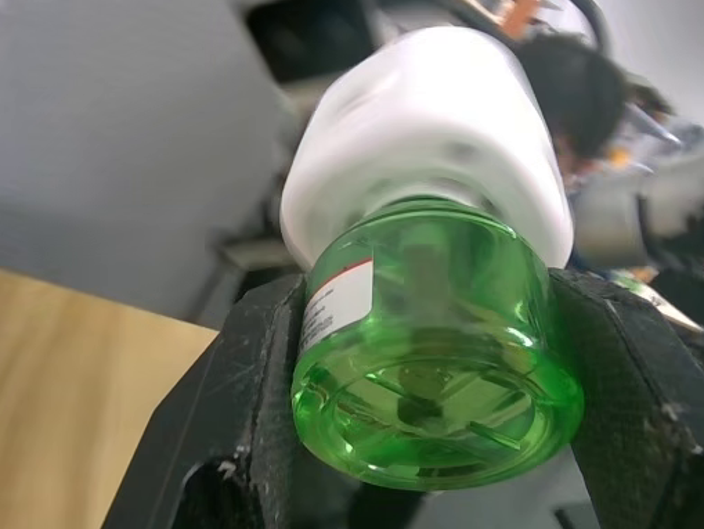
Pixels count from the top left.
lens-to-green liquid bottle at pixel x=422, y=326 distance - 70 mm.
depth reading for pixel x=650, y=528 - 62 mm.
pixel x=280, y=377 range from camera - 74 mm.
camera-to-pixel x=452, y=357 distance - 70 mm.
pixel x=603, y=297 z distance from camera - 76 mm.
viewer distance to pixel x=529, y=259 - 84 mm.
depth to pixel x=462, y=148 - 95 mm.
